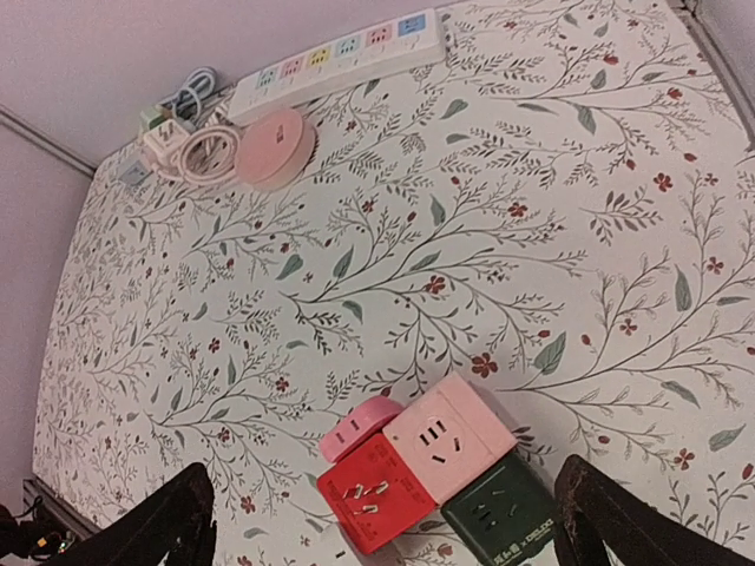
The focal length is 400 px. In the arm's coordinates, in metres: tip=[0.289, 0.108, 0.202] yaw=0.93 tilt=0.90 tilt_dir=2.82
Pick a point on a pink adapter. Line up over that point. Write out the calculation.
Pink adapter: at (446, 435)
Going straight down, the gripper lands at: (473, 459)
Offset right in the picture ≈ -0.015 m
Offset up in the picture ≈ 0.015 m
Picture right, in the arm's axes = (cos(yaw), sin(yaw)) = (cos(0.93), sin(0.93)) = (0.598, 0.802)
Picture up, in the arm's axes = (-sin(yaw), cos(yaw)) = (-0.802, 0.598)
Move = offset right × picture right + offset up × picture up = -0.015 × (0.598, 0.802) + 0.015 × (-0.802, 0.598) = (-0.021, -0.003) m
Goal = tip + move = (0.289, 0.108) + (-0.021, -0.003) = (0.268, 0.105) m
Length of the move = √((-0.021)² + (-0.003)²) = 0.021 m
Lined up before the move (within 0.02 m)? 0.021 ≥ 0.02, so no
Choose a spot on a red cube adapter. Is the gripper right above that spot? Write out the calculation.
Red cube adapter: at (375, 498)
Going straight down, the gripper lands at: (473, 459)
Offset right in the picture ≈ -0.061 m
Offset up in the picture ≈ -0.022 m
Picture right, in the arm's axes = (cos(yaw), sin(yaw)) = (cos(0.93), sin(0.93)) = (0.598, 0.802)
Picture up, in the arm's axes = (-sin(yaw), cos(yaw)) = (-0.802, 0.598)
Move = offset right × picture right + offset up × picture up = -0.061 × (0.598, 0.802) + (-0.022) × (-0.802, 0.598) = (-0.019, -0.062) m
Goal = tip + move = (0.289, 0.108) + (-0.019, -0.062) = (0.270, 0.046) m
Length of the move = √((-0.019)² + (-0.062)²) = 0.065 m
Lined up (within 0.02 m)? 0.065 ≥ 0.02, so no
